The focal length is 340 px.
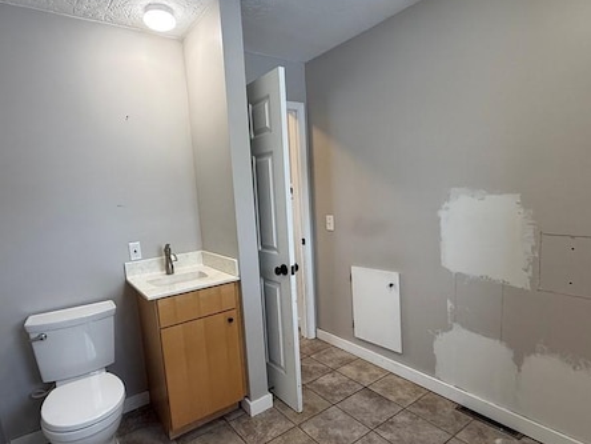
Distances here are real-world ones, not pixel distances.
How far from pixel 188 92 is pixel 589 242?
232 cm

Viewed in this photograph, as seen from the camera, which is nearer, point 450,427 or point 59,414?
point 59,414

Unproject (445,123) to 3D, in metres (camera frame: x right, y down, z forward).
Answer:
(0.84, -0.55, 2.03)

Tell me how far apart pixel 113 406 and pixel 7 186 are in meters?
1.27

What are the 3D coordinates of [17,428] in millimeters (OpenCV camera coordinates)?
(-1576, 1172, 1771)

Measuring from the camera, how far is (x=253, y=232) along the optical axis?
6.60 ft

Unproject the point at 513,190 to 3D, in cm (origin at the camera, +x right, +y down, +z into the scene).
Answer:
(108, -15, 179)

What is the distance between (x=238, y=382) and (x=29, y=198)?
158cm

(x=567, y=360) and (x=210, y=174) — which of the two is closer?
(x=567, y=360)

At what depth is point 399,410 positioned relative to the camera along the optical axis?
81.3 inches

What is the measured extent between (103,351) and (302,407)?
125 centimetres

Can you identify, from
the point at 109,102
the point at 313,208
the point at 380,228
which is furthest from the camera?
the point at 313,208

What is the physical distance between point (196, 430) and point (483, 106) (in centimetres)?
241

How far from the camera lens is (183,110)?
2275 mm

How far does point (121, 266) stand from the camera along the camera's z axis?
2079 millimetres

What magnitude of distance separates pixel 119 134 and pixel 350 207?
1.66 m

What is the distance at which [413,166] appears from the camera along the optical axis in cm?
220

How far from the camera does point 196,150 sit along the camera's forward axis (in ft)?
7.48

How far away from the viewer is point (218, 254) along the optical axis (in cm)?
218

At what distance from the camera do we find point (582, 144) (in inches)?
62.6

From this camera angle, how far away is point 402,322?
2.38 meters

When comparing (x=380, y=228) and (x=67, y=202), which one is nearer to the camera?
(x=67, y=202)

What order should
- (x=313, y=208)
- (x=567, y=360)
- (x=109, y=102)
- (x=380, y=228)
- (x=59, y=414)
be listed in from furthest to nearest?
(x=313, y=208)
(x=380, y=228)
(x=109, y=102)
(x=567, y=360)
(x=59, y=414)
